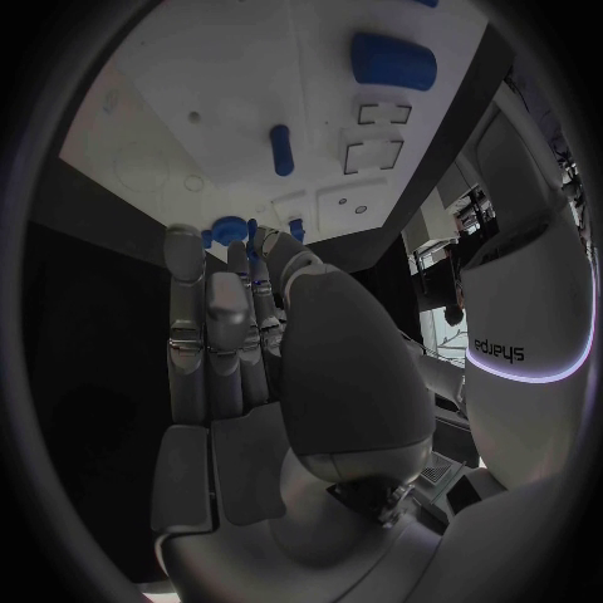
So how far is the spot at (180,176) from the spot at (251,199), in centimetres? Looks like 9.6 cm.
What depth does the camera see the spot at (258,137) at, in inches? That's 4.8 in.
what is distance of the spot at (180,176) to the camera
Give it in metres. It's roughly 0.138 m from the lens.
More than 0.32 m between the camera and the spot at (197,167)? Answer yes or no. no
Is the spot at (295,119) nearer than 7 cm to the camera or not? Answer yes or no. no
